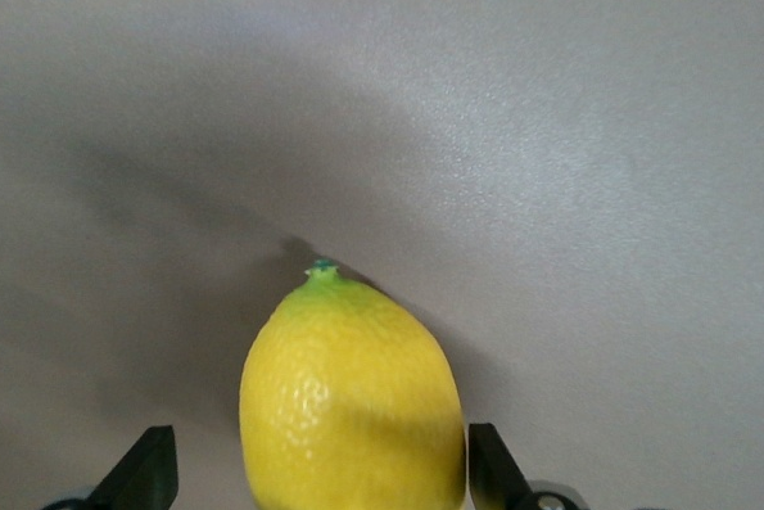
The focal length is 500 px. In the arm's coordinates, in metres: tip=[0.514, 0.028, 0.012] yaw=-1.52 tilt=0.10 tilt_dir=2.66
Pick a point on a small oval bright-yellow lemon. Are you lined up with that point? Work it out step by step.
Small oval bright-yellow lemon: pixel (351, 414)
Where the gripper would land: (323, 432)
Error right in the picture: about 0.011 m
Error up in the picture: about 0.028 m
Picture right, in the arm's axes = (cos(yaw), sin(yaw)) = (cos(-1.52), sin(-1.52)) = (0.051, -0.999)
Picture up, in the arm's axes = (-sin(yaw), cos(yaw)) = (0.999, 0.051)
Move = error right * picture right + error up * picture up = 0.011 * (0.051, -0.999) + 0.028 * (0.999, 0.051) = (0.029, -0.010) m
Target = tip + move = (0.514, 0.028) + (0.029, -0.010) = (0.543, 0.018) m
Distance to move = sqrt(0.029^2 + (-0.010)^2) = 0.031 m
Lined up (within 0.02 m)? 0.031 >= 0.02, so no
